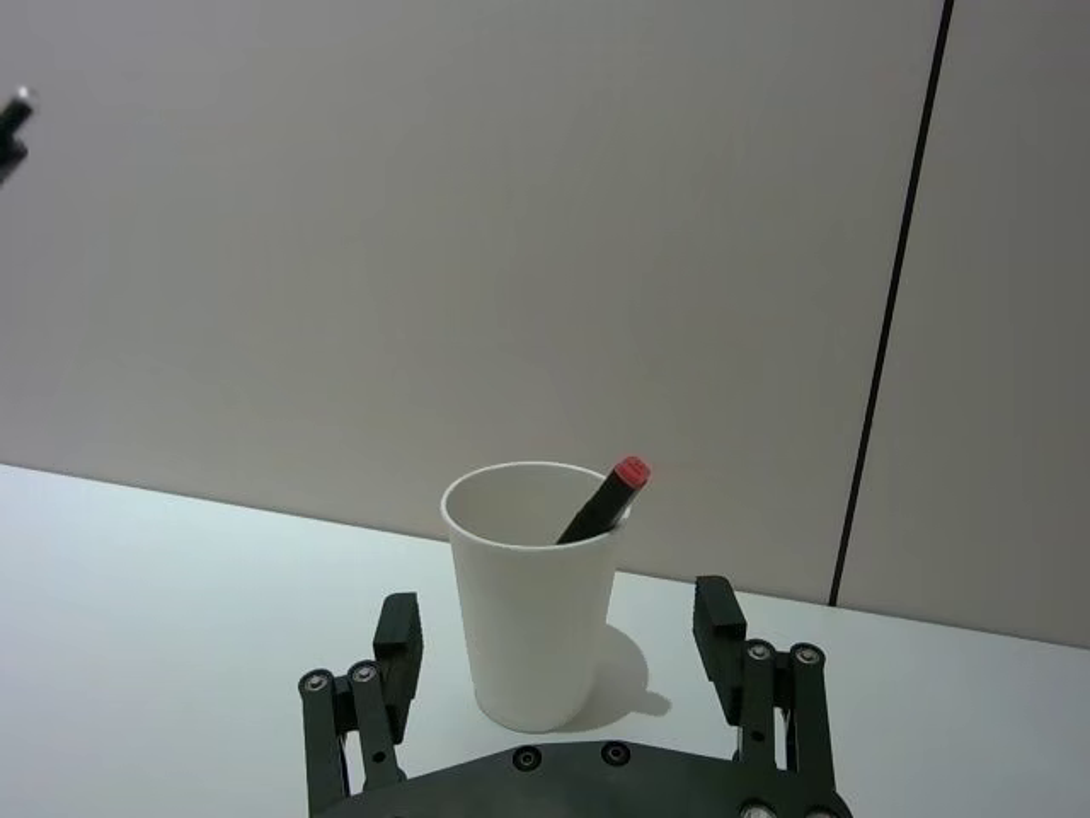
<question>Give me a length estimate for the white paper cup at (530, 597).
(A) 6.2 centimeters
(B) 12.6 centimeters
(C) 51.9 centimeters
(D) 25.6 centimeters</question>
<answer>(B)</answer>
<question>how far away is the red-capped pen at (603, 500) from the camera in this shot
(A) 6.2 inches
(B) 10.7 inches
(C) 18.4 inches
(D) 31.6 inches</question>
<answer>(B)</answer>
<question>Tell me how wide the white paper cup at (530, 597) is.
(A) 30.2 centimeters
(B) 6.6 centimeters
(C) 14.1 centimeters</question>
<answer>(B)</answer>
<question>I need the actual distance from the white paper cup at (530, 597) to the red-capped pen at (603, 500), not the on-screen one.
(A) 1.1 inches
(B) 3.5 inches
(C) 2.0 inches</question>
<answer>(C)</answer>
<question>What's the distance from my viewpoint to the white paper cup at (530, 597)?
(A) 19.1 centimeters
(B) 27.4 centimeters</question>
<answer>(B)</answer>
